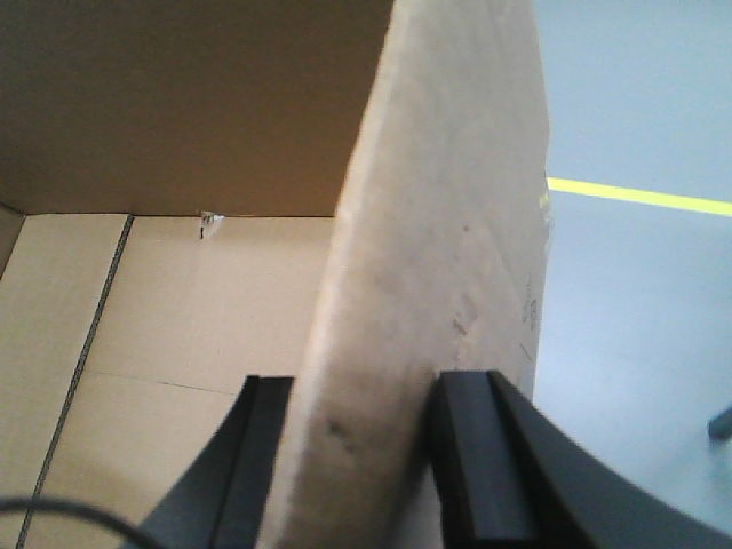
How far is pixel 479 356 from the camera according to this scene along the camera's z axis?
5.67 inches

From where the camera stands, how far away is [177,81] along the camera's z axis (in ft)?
0.83

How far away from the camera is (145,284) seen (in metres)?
0.40

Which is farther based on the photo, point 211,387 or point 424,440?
point 211,387

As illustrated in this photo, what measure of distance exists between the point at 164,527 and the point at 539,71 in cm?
16.7

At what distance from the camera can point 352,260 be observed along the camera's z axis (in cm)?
8.5

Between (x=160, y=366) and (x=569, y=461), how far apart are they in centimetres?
33.4

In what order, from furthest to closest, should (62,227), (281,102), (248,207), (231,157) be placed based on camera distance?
(62,227), (248,207), (231,157), (281,102)

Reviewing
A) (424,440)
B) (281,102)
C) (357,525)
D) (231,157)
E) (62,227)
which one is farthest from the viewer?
(62,227)

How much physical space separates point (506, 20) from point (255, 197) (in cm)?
23.8

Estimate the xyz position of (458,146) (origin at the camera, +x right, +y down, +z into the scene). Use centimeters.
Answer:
(1.9, -2.2, 11.7)

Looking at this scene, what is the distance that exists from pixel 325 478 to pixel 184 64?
21.2 cm

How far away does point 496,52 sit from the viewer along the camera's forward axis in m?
0.13

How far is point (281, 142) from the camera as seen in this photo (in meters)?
0.29

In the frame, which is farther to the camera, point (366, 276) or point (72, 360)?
point (72, 360)

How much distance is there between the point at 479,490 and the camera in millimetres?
77

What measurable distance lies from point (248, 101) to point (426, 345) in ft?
0.61

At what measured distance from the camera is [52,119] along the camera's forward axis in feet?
1.02

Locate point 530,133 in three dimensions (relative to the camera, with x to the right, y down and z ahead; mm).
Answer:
(53, -40, 184)

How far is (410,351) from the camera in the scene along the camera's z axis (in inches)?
3.81

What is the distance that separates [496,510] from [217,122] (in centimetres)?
24.5

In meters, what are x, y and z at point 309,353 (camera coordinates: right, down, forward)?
(-0.008, 0.014, 0.080)

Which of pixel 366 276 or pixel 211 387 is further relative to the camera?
pixel 211 387
